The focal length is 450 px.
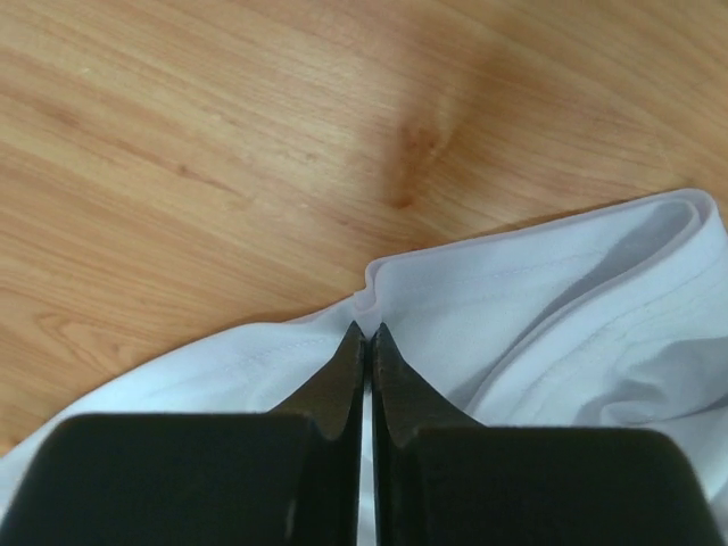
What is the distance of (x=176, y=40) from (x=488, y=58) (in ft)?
0.268

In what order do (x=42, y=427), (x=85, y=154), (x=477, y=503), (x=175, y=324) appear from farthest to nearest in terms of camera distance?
(x=42, y=427) > (x=175, y=324) > (x=85, y=154) > (x=477, y=503)

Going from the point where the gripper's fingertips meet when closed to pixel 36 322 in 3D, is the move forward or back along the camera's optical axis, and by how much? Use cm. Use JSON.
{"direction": "forward", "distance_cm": 1.9}

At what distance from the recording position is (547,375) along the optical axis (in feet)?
0.489

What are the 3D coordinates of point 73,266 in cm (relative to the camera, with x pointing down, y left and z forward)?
(-0.3, 10.5, 15.4)

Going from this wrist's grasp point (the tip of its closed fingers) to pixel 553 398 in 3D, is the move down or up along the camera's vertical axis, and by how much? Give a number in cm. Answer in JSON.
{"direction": "down", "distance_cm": 2.2}

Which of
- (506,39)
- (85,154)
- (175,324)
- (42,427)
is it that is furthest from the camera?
(42,427)

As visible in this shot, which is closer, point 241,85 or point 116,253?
point 241,85

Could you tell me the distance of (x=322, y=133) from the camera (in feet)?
0.406

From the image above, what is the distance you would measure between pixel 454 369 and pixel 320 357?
4.7 cm

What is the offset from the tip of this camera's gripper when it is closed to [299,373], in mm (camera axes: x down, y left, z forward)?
(15, 25, 11)

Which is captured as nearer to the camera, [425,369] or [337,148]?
[337,148]

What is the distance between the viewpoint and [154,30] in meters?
0.116

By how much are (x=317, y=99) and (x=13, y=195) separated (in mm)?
108

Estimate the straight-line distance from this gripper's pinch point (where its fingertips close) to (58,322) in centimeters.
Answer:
11.9

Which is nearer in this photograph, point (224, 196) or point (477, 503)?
point (477, 503)

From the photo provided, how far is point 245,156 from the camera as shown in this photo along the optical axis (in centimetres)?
12.9

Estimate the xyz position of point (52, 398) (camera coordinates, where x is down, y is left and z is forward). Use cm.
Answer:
(5.2, 13.6, 18.7)

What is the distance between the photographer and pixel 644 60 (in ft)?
0.350

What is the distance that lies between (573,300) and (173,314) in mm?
136

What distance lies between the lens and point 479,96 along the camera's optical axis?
0.377 ft

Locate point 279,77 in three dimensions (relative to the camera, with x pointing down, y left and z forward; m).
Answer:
(-0.053, 0.025, 0.118)

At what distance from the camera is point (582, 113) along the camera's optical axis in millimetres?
114

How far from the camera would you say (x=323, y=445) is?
0.042 meters

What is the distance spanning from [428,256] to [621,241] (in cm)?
5.5

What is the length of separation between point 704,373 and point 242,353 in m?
0.155

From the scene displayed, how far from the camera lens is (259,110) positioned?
123 mm
